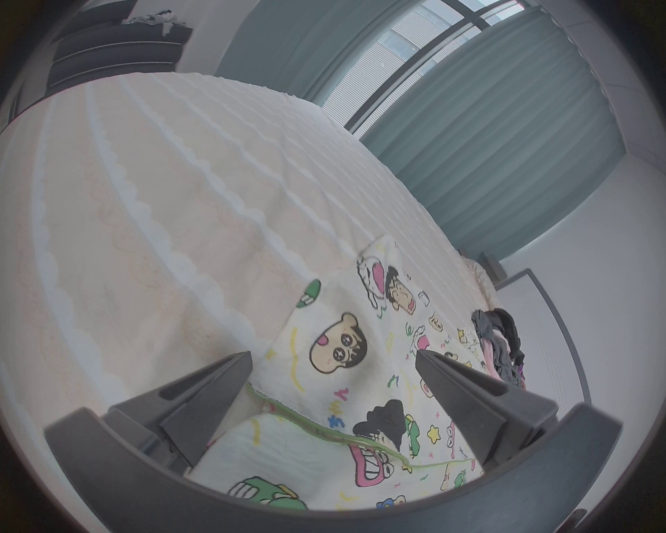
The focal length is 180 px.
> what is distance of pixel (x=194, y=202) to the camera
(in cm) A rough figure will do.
12
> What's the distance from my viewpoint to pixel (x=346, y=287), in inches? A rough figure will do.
6
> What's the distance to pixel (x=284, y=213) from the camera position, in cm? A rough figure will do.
19
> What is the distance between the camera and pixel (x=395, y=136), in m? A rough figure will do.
1.10
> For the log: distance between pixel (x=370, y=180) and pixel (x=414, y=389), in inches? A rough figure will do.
21
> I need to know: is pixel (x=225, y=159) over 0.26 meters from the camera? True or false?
False
